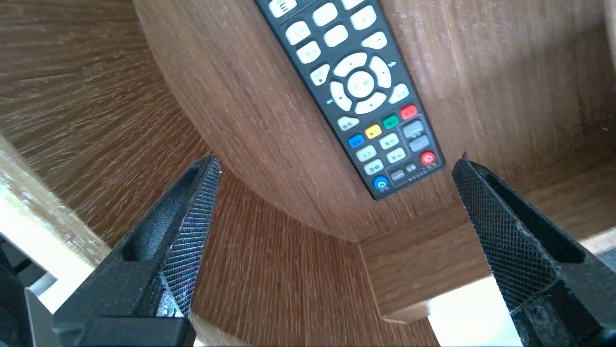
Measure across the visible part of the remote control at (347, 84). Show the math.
Actual size ≈ 4.7 cm
Edges: (317, 103), (399, 53)
Apparent size = √((399 - 317)² + (103 - 53)²) = 96 px
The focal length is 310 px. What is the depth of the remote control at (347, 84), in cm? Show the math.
Depth = focal length · actual size / apparent size = 310 · 4.7 / 96 = 15.2 cm
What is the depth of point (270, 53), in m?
0.165
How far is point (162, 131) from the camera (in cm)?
14.6
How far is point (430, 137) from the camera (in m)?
0.175
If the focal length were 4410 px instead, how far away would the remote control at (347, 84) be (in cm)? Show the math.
Depth = focal length · actual size / apparent size = 4410 · 4.7 / 96 = 215.9 cm
